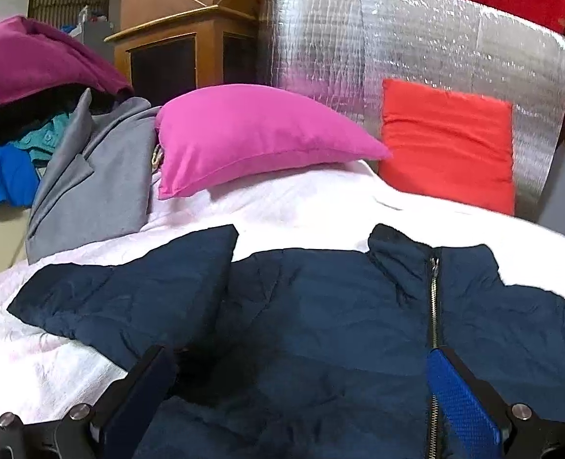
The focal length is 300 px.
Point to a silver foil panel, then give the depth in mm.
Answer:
(396, 34), 692 mm

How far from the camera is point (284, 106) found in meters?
0.479

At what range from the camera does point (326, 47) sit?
784 mm

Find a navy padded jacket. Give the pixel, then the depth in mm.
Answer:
(323, 317), 281 mm

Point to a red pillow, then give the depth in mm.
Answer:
[445,151], 655 mm

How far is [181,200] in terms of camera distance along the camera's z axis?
1.794ft

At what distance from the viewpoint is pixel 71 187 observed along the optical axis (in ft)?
1.528

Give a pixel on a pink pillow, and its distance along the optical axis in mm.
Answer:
(250, 136), 430 mm

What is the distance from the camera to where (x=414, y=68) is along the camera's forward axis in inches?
28.69

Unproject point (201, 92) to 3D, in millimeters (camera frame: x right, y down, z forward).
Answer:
(-152, -260, 507)

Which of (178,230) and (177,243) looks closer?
(177,243)

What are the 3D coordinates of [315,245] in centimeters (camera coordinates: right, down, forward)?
(4.9, 2.3, 44.2)

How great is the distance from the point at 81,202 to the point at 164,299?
1.235ft

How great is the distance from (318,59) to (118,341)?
0.900 meters

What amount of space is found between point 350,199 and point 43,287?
0.512 meters

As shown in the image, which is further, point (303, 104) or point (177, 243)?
point (303, 104)

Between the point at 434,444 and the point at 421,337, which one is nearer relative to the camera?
the point at 434,444

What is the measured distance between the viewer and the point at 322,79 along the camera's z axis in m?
0.848

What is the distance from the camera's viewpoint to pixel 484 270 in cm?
30.0

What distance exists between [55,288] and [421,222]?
1.931 ft

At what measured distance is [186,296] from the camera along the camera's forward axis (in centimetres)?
22.9

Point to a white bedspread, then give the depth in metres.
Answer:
[299, 215], 0.504 metres
